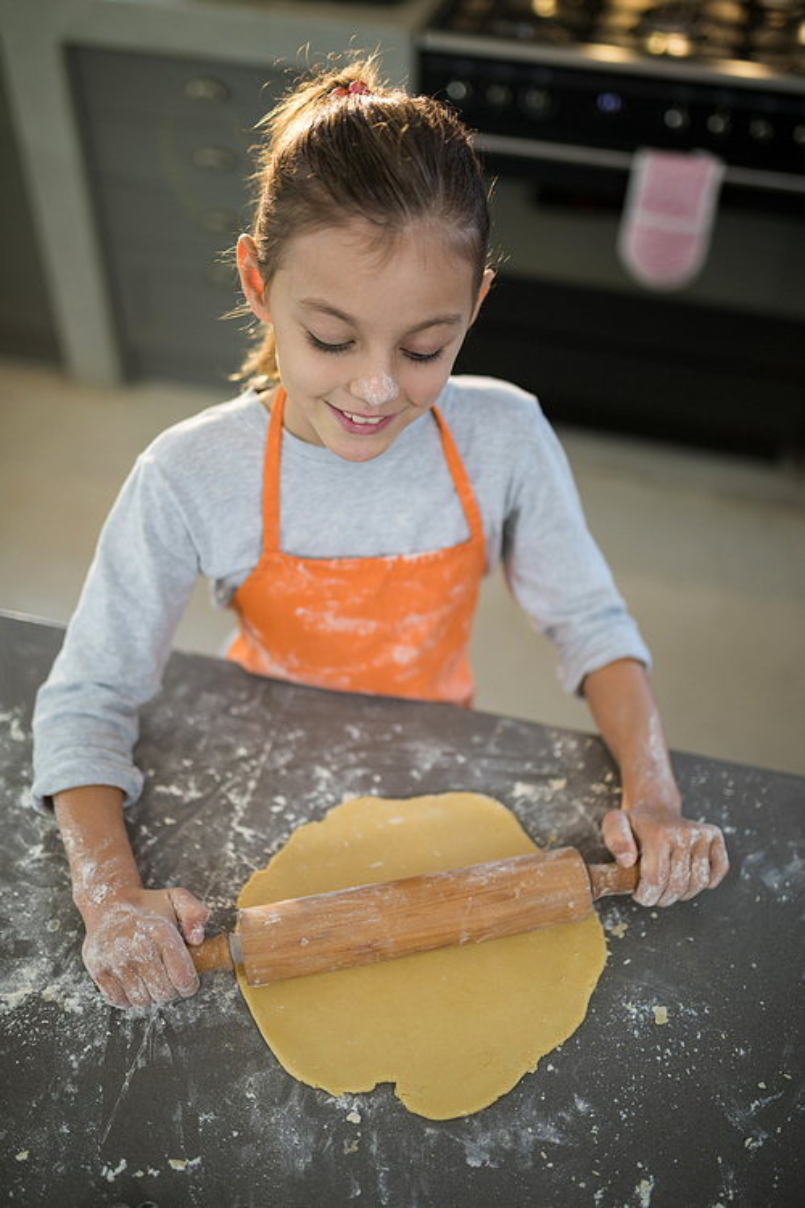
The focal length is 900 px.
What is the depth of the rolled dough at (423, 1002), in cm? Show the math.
Opposite edges: (237, 970), (604, 968)
True span ≈ 32.4 cm
Apparent span = √((604 − 237)² + (970 − 968)²) = 367 px
Distance = focal length × true span / apparent span = 900 × 32.4 / 367 = 79.5 cm
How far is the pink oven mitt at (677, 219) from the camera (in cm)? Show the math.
Opposite edges: (681, 153), (653, 288)
True span ≈ 34.3 cm
Apparent span = √((681 − 653)² + (288 − 153)²) = 138 px
Distance = focal length × true span / apparent span = 900 × 34.3 / 138 = 223.7 cm
